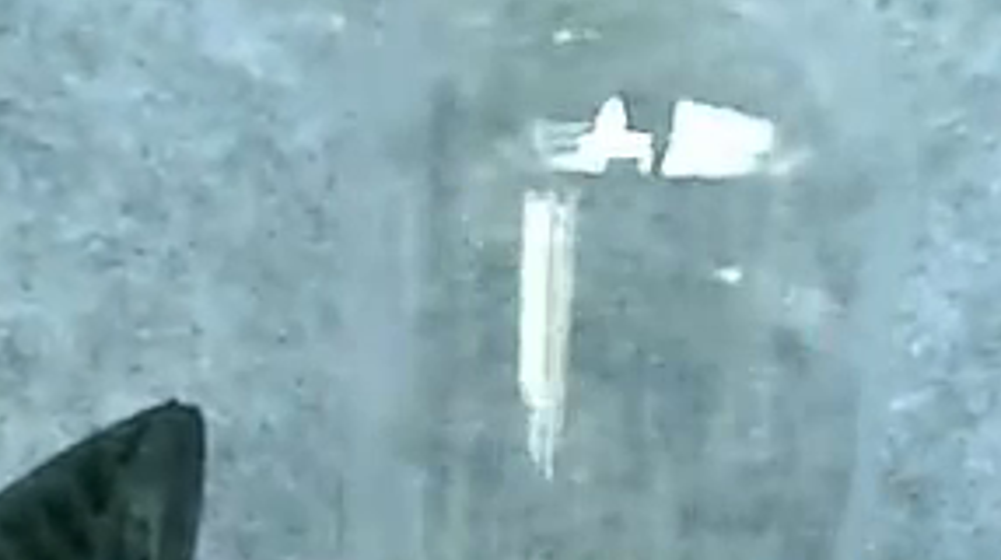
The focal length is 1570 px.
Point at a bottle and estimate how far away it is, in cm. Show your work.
Position in the image: (631, 201)
Edge pixels: (354, 357), (875, 362)
Size in the image = √((875 - 354)² + (362 - 357)²) = 521 px
Real size ≈ 4.8 cm
Distance from the camera = focal length × real size / size in the image = 1570 × 4.8 / 521 = 14.5 cm
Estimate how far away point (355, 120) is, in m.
0.137
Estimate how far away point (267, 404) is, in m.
0.147
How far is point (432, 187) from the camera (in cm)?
13.9
